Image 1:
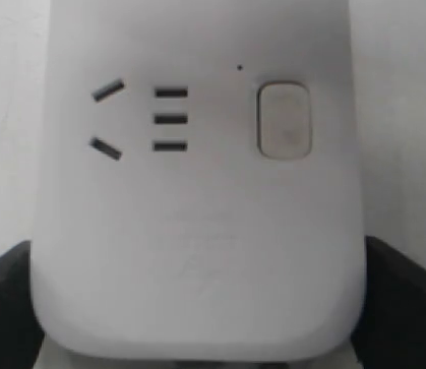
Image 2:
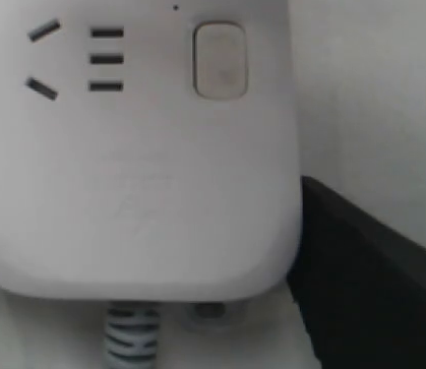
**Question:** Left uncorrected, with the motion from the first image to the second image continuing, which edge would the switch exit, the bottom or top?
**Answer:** top

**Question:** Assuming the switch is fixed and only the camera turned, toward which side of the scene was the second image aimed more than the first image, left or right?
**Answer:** right

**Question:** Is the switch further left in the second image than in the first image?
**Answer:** yes

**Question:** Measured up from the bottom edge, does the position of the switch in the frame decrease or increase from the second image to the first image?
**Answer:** decrease

